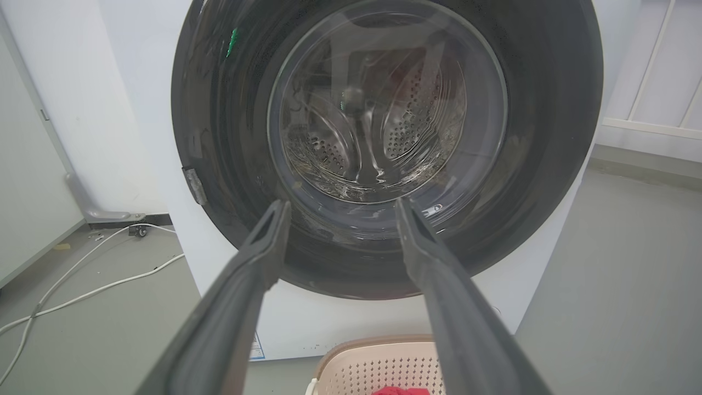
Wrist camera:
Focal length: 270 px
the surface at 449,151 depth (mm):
410
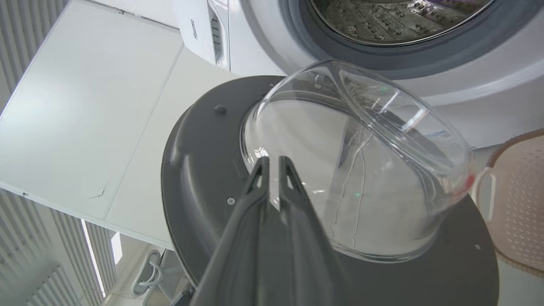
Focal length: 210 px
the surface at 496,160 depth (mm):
404
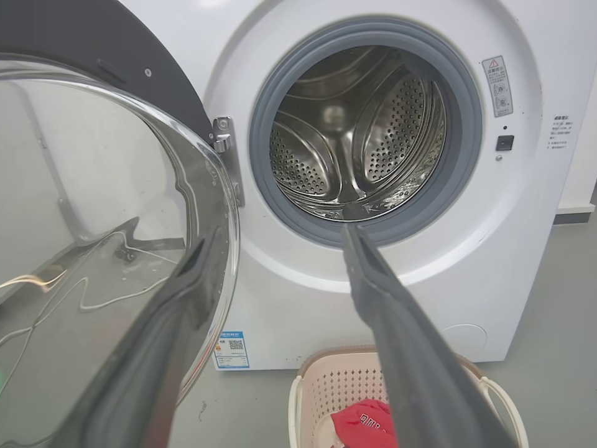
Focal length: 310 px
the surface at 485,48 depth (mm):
398
